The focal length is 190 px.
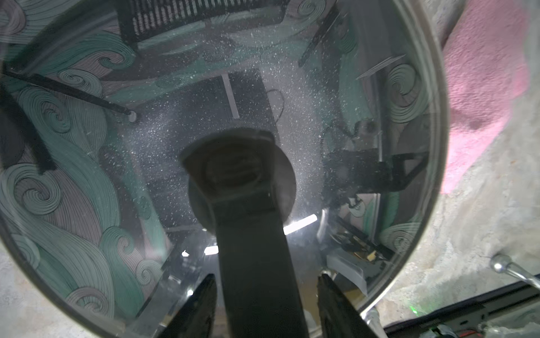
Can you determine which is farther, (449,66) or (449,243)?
(449,243)

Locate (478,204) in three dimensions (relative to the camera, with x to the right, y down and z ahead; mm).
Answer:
(307, 42, 272)

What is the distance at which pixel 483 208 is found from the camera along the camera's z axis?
27.5 cm

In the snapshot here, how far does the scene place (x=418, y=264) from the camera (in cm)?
28.5

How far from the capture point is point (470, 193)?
26.6 cm

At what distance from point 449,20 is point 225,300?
0.330 meters

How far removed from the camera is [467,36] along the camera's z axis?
0.707ft

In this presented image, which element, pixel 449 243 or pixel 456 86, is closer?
pixel 456 86

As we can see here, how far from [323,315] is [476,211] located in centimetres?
33.8

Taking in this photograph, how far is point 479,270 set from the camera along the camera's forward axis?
0.986 ft

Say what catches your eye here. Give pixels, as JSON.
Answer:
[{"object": "lid handle", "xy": [257, 234]}]

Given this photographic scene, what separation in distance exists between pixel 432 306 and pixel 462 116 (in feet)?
0.918

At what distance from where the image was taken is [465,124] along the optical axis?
0.239 meters

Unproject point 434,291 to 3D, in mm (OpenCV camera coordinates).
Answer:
(269, 176, 300)

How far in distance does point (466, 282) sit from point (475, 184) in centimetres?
15.8

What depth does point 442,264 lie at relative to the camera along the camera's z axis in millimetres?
290

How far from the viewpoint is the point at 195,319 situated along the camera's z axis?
6.9cm
